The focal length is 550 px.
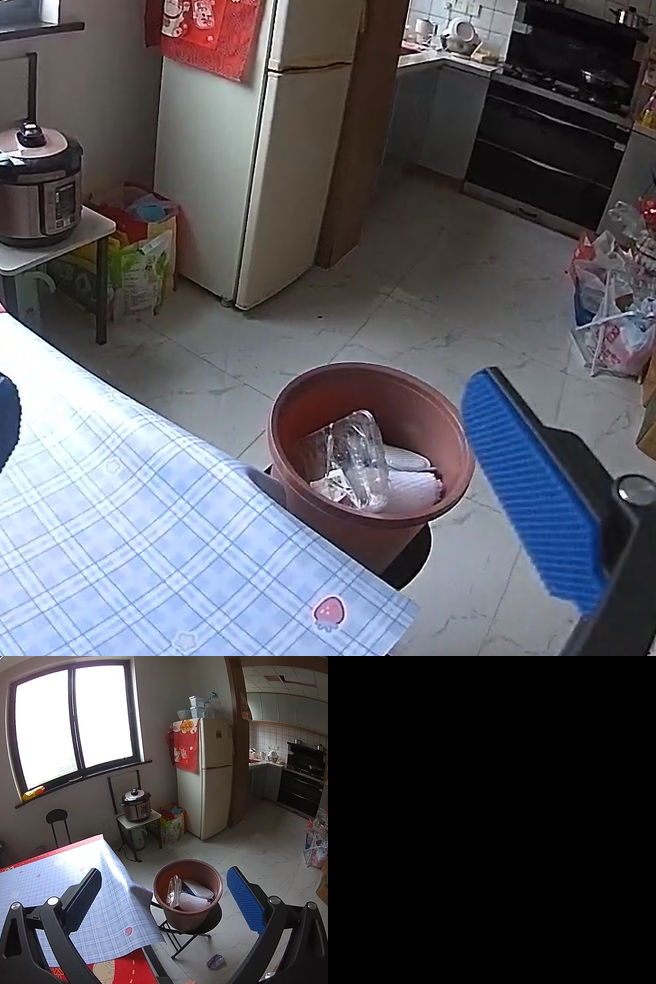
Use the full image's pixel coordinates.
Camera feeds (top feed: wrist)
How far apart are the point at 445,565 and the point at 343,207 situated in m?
1.43

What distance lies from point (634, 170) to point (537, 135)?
631 mm

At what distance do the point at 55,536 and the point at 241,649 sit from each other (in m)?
0.19

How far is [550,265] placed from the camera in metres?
2.80

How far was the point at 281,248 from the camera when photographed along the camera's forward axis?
6.345 ft

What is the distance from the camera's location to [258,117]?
1.53m

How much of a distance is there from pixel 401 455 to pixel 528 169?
2.81 m

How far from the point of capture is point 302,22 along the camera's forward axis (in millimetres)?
1414

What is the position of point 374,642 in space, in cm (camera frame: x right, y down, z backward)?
(4.6, 25.3, -39.2)

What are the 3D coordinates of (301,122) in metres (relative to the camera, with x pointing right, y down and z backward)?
(-0.075, -0.643, -1.661)

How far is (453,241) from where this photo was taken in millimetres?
2804

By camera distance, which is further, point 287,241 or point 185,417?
point 287,241

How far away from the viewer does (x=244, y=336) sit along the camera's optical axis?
1.86m

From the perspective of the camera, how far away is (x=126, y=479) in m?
0.49

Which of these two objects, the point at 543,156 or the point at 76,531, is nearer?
the point at 76,531

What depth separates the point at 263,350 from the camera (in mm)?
1829

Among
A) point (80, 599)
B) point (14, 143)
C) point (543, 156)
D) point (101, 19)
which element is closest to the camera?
point (80, 599)
